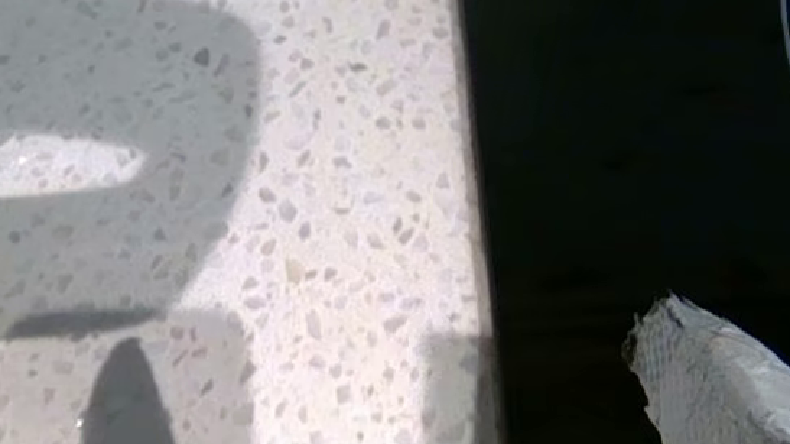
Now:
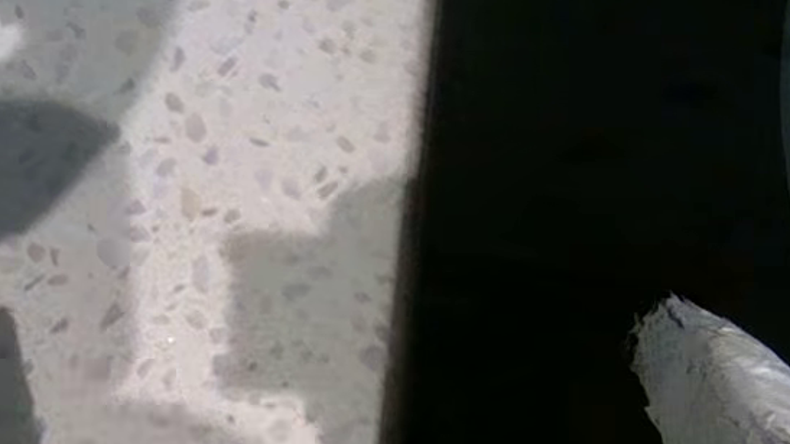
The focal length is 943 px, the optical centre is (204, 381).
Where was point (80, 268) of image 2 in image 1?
[215, 339]
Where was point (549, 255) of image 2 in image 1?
[608, 248]
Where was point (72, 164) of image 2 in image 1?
[194, 259]
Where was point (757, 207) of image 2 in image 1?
out of view
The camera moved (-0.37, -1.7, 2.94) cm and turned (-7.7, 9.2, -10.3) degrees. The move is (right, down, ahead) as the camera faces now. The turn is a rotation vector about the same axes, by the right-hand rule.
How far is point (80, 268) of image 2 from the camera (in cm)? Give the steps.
Same point in image 1: (215, 339)
Lens distortion: small
Corrected for the turn = (215, 339) rotated by (7.7, -9.2, 10.3) degrees = (81, 199)
Parallax in y = 199 - 268 = -69 px
Pixels from centre = 199 - 381 = -182 px
Depth = (focal length * move down - pixels from centre * move ahead) / parallax = (943 * (-1.7) - (-182) * 2.94) / (-69) = (-1603.1 - (-535.08)) / (-69) = -1068.02 / (-69) = 15.5 cm
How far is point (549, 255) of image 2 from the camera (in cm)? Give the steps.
Same point in image 1: (608, 248)
Lens distortion: small
Corrected for the turn = (608, 248) rotated by (7.7, -9.2, 10.3) degrees = (474, 187)
Parallax in x = 474 - 549 = -75 px
Pixels from centre = 474 - 204 = 270 px
Depth = (focal length * move right - pixels from centre * move ahead) / parallax = (943 * (-0.37) - 270 * 2.94) / (-75) = (-348.91 - 793.8) / (-75) = -1142.71 / (-75) = 15.2 cm
